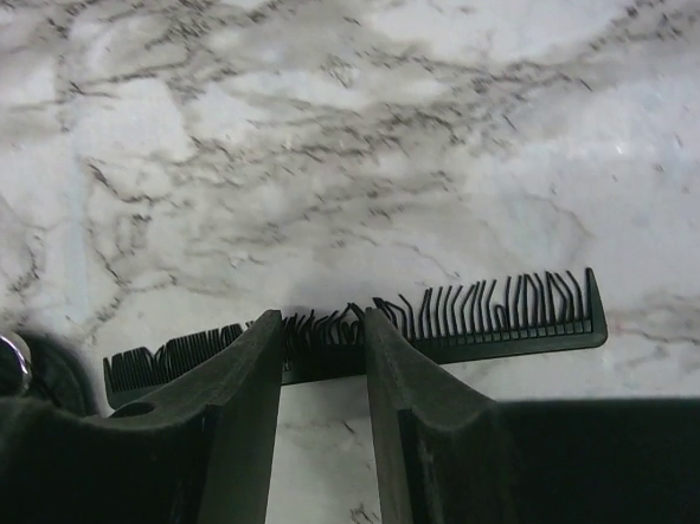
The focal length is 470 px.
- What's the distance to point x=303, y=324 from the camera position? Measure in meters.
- Close to 0.156 meters.
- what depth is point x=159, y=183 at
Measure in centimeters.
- The depth is 15.7 centimeters.
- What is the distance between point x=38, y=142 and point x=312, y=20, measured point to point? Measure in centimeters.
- Straight line: 10.6 centimeters.
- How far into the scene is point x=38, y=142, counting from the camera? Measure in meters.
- About 0.161 meters from the camera.
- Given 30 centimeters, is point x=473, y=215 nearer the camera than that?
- Yes
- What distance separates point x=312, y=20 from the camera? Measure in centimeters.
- The camera is 14.2 centimeters from point x=312, y=20.
